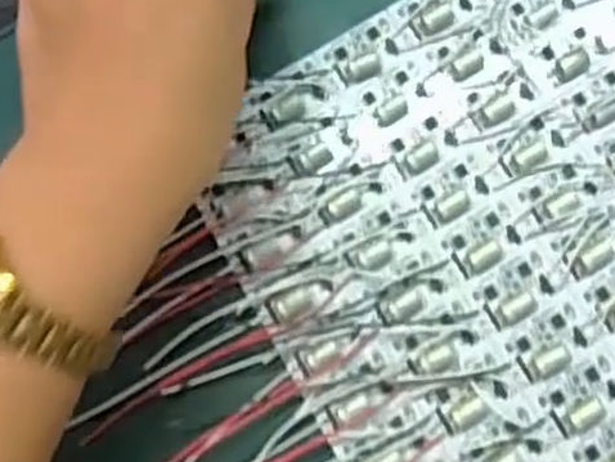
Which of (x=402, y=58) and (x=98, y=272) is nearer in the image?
(x=98, y=272)

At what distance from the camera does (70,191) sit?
0.28m

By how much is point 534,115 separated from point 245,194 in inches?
4.57

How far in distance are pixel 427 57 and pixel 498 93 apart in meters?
0.03

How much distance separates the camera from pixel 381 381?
0.34 m

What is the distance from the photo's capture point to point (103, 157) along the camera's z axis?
0.28 m

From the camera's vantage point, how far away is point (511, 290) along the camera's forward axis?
33.0 centimetres

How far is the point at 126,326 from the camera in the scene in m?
0.35

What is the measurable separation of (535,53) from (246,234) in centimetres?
13.3

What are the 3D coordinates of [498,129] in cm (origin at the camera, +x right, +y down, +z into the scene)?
(7.4, -3.9, 33.9)

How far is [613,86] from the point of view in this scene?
33.3cm

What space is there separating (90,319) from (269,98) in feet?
0.39

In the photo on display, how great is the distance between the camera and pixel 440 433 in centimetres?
32.8

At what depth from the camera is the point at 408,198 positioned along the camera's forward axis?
13.46 inches

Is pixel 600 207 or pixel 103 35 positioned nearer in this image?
pixel 103 35

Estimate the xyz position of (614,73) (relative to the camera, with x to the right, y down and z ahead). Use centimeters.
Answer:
(11.9, -6.1, 33.3)

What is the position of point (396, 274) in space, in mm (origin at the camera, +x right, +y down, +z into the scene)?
(34, 16, 339)

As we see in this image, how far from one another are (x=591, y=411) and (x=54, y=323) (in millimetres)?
180

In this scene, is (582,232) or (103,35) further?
(582,232)

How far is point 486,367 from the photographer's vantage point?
328mm

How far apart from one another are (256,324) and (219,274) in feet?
0.08
